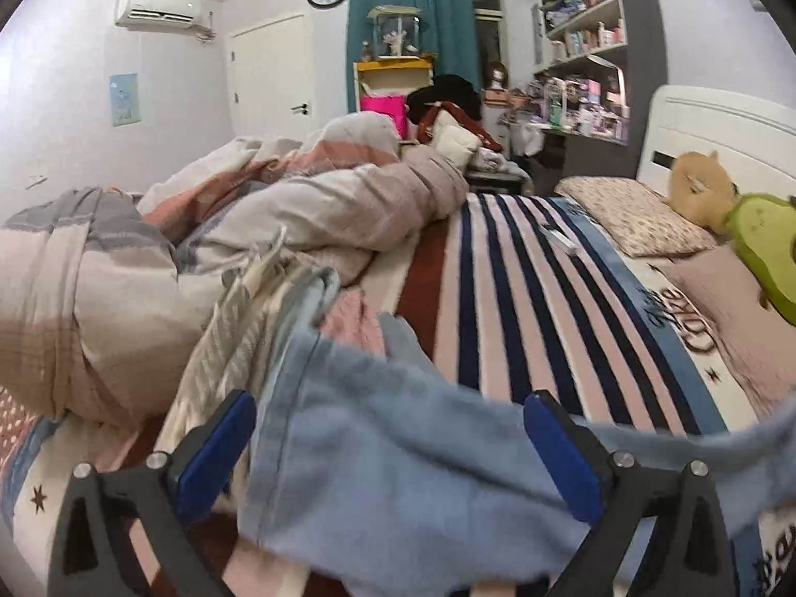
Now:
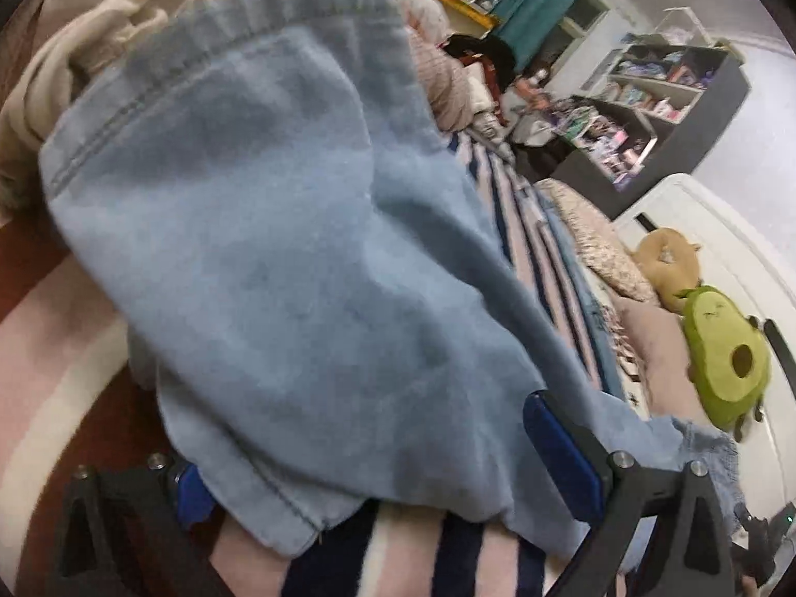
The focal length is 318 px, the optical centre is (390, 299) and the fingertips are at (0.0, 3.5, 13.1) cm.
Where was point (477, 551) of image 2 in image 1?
[543, 596]
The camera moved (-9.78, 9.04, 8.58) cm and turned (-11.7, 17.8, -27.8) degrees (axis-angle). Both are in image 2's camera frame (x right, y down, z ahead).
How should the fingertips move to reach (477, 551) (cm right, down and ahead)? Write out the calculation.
Match in image 1: (543, 596)
Lens distortion: too large to triangulate
Estimated depth ≈ 13.6 cm
Right of the camera ≈ 5.1 cm
Down from the camera ≈ 14.7 cm
Offset = (right, down, depth) - fingertips = (5.1, 14.7, 13.6) - (0.0, 3.5, 13.1) = (5.1, 11.2, 0.5) cm
Is that point where the fingertips would close? no
